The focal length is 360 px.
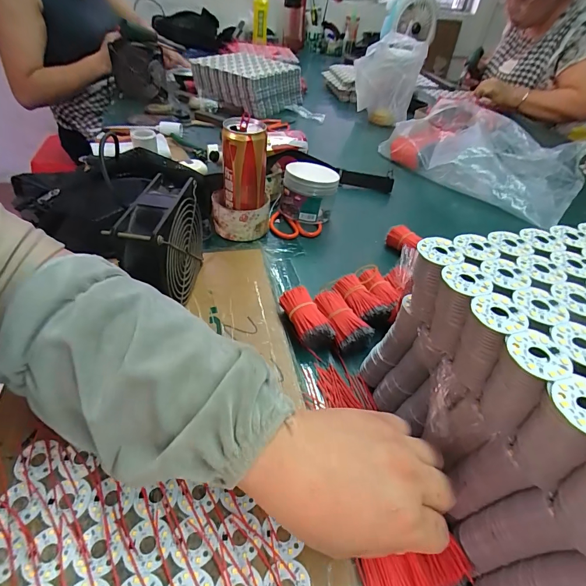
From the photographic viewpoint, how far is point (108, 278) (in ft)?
0.805

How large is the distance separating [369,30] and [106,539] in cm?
216.2

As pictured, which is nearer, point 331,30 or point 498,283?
point 498,283

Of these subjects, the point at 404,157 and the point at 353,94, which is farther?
the point at 353,94

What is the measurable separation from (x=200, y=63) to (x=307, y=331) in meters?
0.872

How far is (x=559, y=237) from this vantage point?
0.280 m

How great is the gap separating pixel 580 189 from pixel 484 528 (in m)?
0.788

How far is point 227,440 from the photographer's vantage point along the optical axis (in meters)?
0.196

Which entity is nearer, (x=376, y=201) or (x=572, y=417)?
(x=572, y=417)

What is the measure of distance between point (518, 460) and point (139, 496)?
254mm

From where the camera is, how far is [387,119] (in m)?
0.955

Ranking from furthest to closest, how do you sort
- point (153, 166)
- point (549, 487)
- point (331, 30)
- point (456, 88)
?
point (331, 30) → point (456, 88) → point (153, 166) → point (549, 487)

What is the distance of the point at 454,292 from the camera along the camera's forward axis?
0.228 metres

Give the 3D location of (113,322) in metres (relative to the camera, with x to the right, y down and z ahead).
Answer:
(-0.111, 0.018, 0.222)

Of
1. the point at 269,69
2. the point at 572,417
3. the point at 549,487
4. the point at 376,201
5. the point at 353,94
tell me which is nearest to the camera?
the point at 572,417

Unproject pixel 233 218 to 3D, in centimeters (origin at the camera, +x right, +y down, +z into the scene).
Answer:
(-8.2, -10.2, 48.9)

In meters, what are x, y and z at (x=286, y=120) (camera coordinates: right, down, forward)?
(-0.017, -0.469, 0.971)

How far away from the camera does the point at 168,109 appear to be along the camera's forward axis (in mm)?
859

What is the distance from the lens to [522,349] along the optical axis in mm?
190

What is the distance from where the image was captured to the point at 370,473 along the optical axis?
198 mm

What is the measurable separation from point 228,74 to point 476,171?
0.636m

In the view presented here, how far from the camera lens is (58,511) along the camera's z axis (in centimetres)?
25.2

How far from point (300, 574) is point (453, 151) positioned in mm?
777
